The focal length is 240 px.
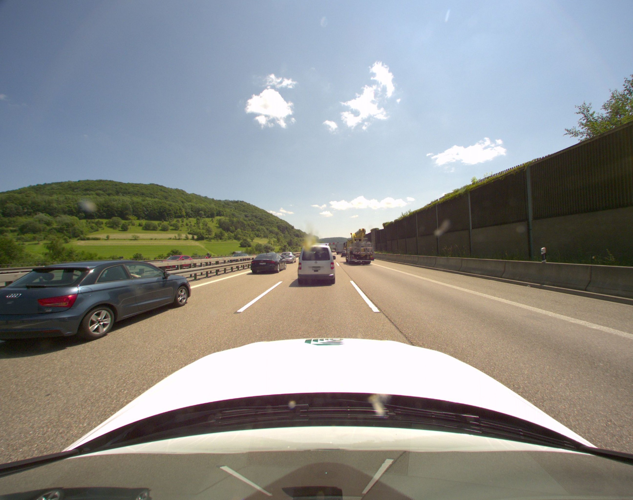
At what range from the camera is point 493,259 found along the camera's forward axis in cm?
1192

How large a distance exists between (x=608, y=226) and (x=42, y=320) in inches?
611

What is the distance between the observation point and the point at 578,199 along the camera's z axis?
955cm

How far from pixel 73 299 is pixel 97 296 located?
37 cm

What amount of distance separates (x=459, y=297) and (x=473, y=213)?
11.7 m

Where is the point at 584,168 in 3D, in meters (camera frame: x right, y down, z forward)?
(10.34, -3.08, 9.28)

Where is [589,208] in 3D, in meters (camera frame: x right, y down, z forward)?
(10.42, -1.55, 9.20)

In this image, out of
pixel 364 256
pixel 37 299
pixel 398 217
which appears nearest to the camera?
pixel 37 299

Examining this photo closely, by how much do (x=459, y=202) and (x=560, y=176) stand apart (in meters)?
7.86

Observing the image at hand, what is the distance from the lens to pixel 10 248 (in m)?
45.3

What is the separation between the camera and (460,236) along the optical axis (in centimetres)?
1826

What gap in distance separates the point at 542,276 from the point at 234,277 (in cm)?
1477

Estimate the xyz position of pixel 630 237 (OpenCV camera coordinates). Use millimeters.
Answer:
(10408, -365, 7958)

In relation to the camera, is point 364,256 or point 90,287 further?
point 364,256

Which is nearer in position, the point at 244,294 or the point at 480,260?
the point at 244,294

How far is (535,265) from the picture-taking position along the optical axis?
31.0 feet

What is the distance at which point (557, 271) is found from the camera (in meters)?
8.55

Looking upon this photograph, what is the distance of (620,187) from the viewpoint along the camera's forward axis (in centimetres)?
820

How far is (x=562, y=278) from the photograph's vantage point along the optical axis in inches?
328

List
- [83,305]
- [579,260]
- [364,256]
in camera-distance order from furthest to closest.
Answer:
[364,256], [579,260], [83,305]

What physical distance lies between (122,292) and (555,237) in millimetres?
15694

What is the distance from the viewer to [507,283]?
1007cm

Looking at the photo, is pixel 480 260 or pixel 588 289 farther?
pixel 480 260
